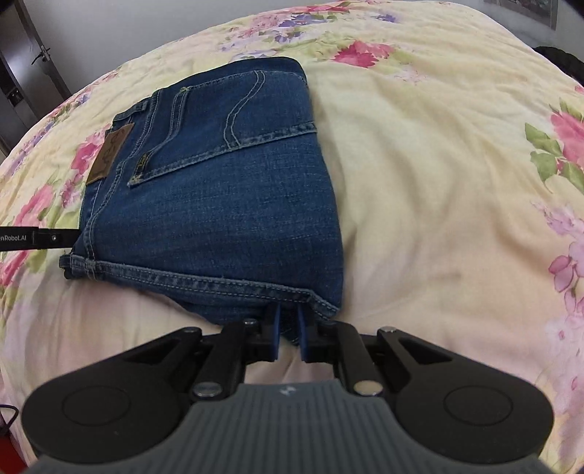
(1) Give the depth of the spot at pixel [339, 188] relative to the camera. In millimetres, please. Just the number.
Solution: 180
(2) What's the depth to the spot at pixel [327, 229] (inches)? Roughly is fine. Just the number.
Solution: 6
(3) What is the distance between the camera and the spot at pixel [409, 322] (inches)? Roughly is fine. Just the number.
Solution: 5
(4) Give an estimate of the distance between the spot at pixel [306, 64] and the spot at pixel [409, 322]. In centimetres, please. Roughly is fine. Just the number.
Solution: 32
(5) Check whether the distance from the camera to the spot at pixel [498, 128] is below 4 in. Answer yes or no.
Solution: No
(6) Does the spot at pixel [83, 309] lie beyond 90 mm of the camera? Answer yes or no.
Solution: Yes
